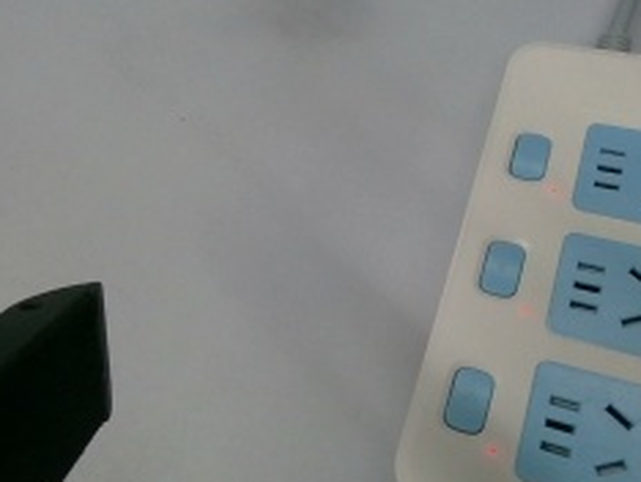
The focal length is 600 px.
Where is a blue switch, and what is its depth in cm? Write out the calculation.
Location: (469, 395)
Endpoints: (461, 432), (476, 371)
Apparent size = √((476 − 461)² + (432 − 371)²) = 63 px
Real size ≈ 1.8 cm
Distance = focal length × real size ÷ apparent size = 600 × 1.8 ÷ 63 = 17.1 cm
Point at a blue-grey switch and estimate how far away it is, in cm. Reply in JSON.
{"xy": [530, 149], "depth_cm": 19.7}
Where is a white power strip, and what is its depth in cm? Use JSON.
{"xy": [538, 442], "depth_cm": 16.0}
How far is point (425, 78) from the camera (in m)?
0.250
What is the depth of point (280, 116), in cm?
25.5
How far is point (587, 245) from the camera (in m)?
0.180
